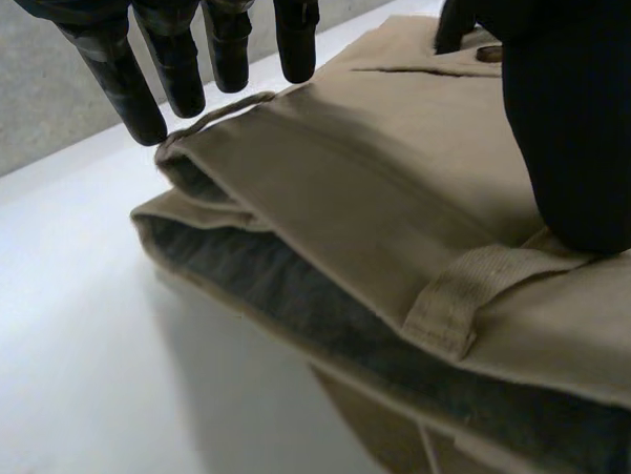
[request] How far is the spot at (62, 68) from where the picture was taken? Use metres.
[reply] About 0.511 metres.
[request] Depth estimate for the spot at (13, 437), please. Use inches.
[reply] 9.5 inches.
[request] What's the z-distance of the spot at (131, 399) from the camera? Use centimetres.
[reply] Maybe 24.7 centimetres.
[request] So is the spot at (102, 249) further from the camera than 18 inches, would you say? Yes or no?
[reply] no
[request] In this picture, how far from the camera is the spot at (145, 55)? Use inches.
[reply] It's 21.9 inches away.
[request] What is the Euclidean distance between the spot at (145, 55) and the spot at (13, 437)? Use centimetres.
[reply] Estimated: 48.8 centimetres.
